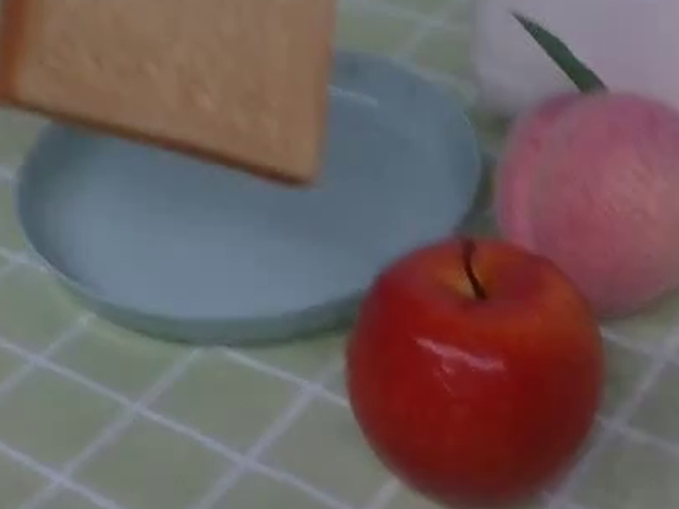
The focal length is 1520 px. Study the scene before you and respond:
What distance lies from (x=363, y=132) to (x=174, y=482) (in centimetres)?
20.0

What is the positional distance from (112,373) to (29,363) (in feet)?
0.107

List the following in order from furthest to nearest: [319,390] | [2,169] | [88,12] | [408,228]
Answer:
[2,169] > [408,228] > [319,390] > [88,12]

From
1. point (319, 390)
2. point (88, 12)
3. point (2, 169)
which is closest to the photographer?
point (88, 12)

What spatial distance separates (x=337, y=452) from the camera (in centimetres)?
50.9

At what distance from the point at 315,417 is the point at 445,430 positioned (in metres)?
0.088

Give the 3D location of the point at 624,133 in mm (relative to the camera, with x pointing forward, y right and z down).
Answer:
(514, 96, -41)

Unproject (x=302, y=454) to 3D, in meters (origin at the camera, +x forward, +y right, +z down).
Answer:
(0.510, -0.012, 0.067)

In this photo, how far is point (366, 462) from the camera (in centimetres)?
50.4

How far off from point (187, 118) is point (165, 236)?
0.152m

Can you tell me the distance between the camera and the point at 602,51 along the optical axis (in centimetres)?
56.8

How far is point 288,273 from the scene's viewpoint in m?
0.573

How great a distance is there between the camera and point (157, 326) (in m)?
0.552

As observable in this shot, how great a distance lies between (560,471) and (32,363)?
0.639 ft

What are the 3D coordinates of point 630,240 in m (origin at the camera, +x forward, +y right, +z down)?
(0.514, 0.098, -0.005)

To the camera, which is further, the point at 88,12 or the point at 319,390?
the point at 319,390

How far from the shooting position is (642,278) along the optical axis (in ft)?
1.718

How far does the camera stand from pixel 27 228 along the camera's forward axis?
58.5cm

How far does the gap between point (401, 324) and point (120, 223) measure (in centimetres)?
19.0

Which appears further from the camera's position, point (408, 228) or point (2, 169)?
point (2, 169)

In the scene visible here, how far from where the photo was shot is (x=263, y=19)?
1.512 feet

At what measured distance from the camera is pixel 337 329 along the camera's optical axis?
55.7cm
